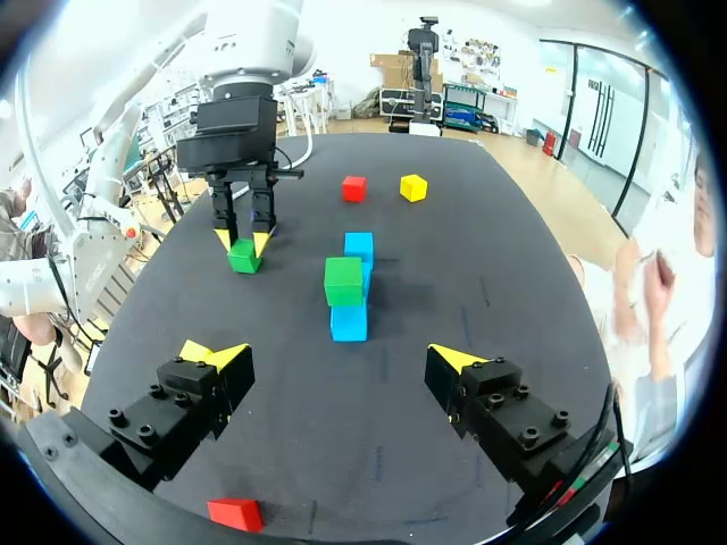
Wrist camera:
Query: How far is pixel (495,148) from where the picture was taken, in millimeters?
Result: 2719 mm.
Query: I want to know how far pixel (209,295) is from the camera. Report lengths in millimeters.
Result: 252 mm.
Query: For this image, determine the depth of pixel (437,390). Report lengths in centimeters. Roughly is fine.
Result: 9 cm.
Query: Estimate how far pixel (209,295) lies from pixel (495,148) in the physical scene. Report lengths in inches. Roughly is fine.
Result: 150 in.
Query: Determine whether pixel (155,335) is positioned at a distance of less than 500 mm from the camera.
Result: Yes.
